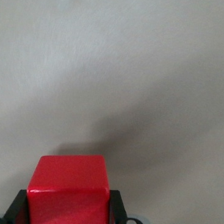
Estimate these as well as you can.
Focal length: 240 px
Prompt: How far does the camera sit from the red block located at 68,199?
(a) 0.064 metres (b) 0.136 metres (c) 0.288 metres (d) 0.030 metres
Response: (b)

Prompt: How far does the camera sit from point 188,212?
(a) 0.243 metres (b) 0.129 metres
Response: (a)

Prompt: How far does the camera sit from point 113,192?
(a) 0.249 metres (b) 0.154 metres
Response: (b)

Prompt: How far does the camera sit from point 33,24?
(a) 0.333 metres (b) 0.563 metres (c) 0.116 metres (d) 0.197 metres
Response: (d)

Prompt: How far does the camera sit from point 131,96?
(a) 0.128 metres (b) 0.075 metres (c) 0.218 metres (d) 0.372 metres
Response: (c)

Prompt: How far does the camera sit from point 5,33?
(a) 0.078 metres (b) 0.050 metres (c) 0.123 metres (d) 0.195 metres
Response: (d)

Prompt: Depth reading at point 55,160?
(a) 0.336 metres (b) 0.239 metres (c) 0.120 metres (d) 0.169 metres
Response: (d)

